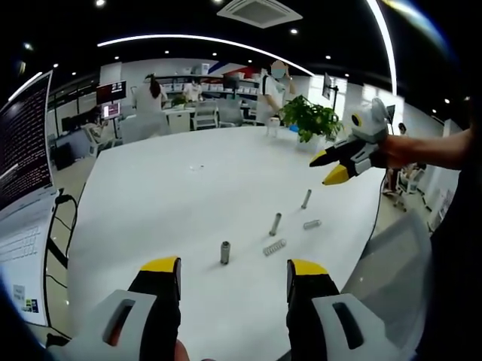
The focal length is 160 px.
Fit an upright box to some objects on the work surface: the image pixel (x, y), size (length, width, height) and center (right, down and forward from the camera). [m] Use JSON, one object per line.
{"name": "metal cylinder", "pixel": [225, 247], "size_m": [0.014, 0.012, 0.054], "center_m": [-0.027, 0.129, 0.253]}

